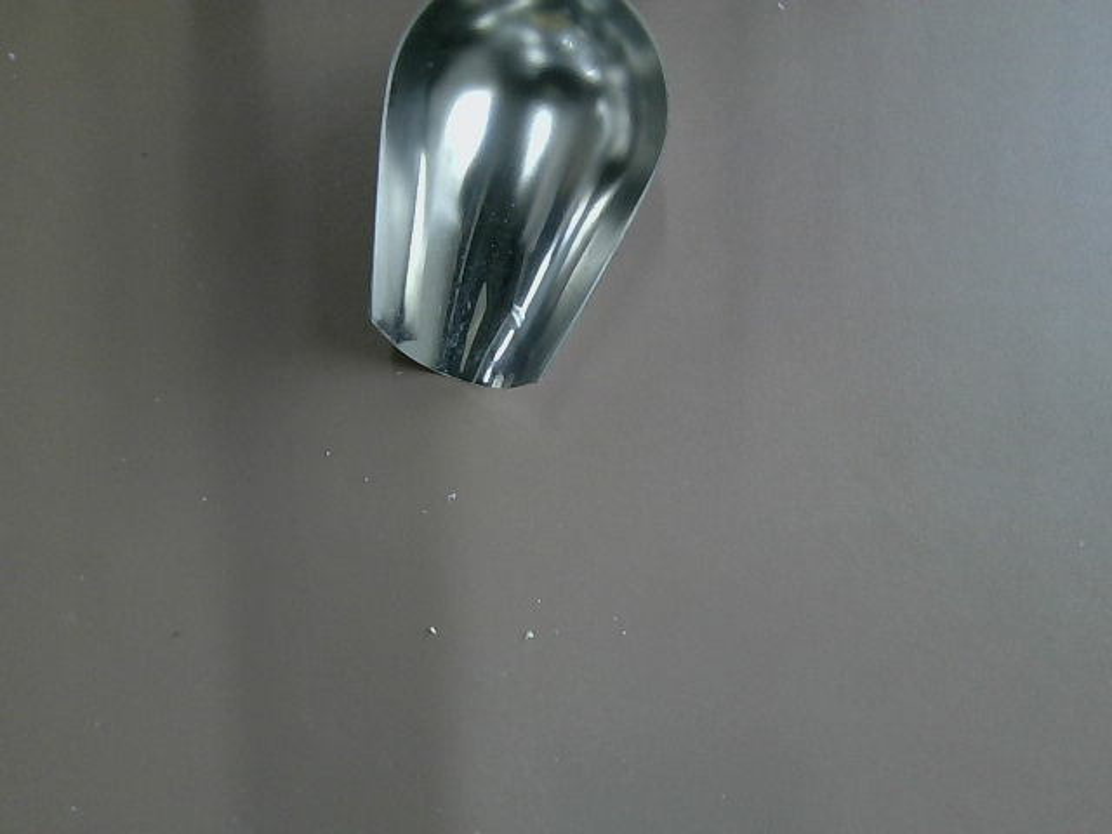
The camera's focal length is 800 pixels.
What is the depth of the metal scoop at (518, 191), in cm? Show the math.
Actual size ≈ 9.3 cm
Endpoints: (378, 183), (641, 199)
Apparent size = √((641 - 378)² + (199 - 183)²) = 263 px
Depth = focal length · actual size / apparent size = 800 · 9.3 / 263 = 28.3 cm
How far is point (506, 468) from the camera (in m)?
0.322
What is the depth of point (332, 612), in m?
0.328
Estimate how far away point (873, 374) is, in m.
0.316
